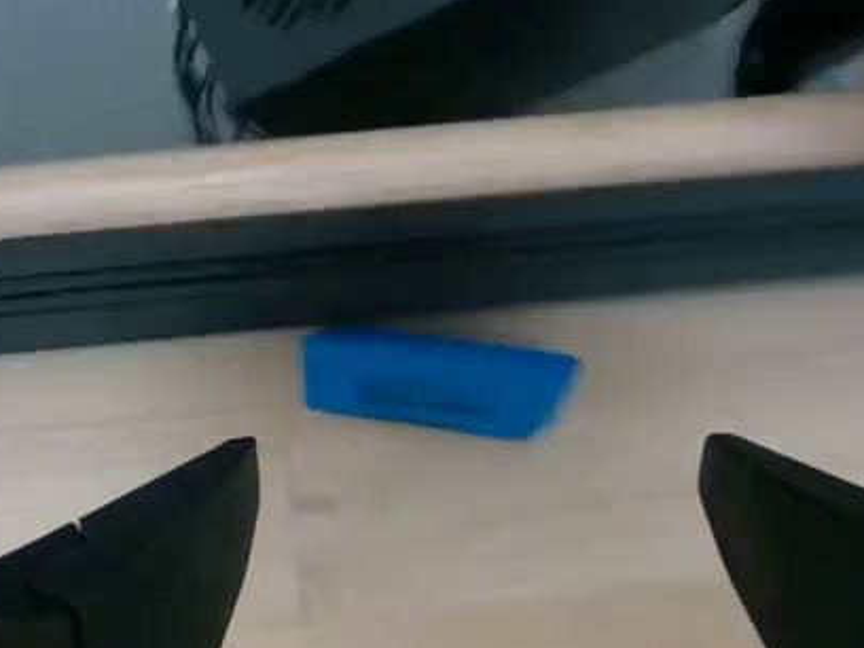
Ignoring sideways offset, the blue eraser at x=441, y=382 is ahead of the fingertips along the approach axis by 0.022 m.
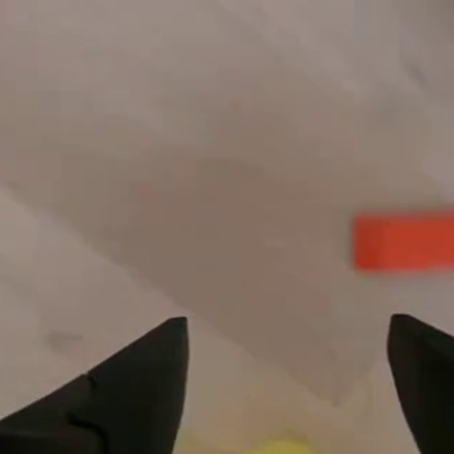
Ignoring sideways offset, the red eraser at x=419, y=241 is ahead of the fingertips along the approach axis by 0.068 m.
